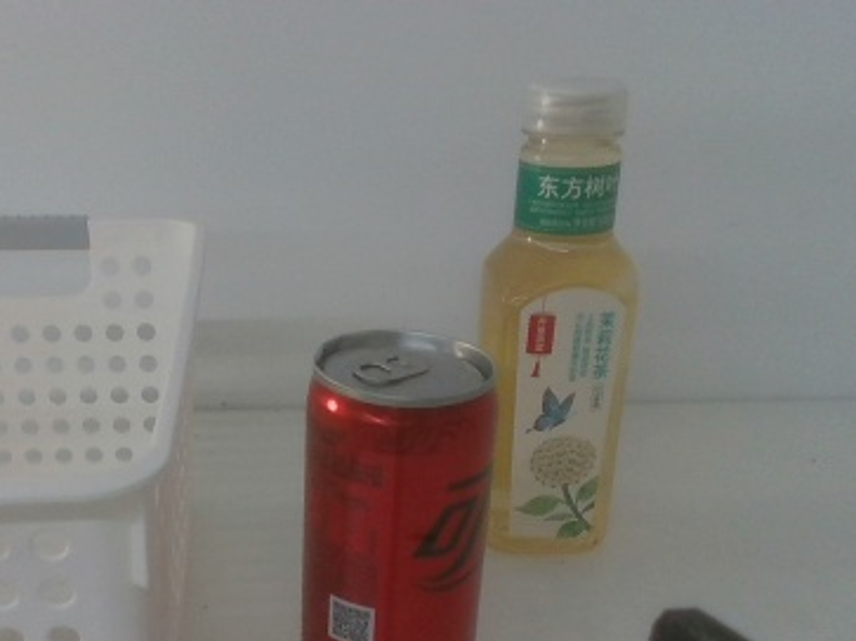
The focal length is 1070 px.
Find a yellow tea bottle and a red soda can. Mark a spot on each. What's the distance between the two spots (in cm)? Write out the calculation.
Yellow tea bottle: at (564, 331), depth ≈ 43.1 cm
Red soda can: at (392, 566), depth ≈ 30.5 cm
Difference in the image plane ≈ 11.3 cm
Depth difference = 43.1 − 30.5 = 12.6 cm
Straight-line distance = √(difference in the image plane² + depth difference²) = √(11.3² + 12.6²) = 16.9 cm
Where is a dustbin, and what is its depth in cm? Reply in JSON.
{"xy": [62, 404], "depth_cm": 52.6}
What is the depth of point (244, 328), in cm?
63.7
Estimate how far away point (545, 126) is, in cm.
40.7
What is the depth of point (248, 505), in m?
0.549
